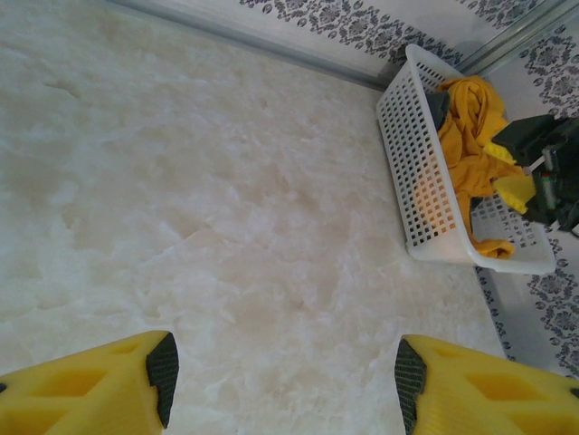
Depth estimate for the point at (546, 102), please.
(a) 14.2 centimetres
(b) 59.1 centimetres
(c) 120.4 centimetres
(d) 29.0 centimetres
b
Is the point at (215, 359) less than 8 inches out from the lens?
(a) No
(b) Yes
a
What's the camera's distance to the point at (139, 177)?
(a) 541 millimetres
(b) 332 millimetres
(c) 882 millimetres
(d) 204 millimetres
b
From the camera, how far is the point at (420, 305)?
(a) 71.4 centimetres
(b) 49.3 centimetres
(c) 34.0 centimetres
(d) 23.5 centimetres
b
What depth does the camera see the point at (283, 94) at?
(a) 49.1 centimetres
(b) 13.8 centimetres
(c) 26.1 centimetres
a
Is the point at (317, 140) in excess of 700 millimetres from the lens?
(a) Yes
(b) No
b
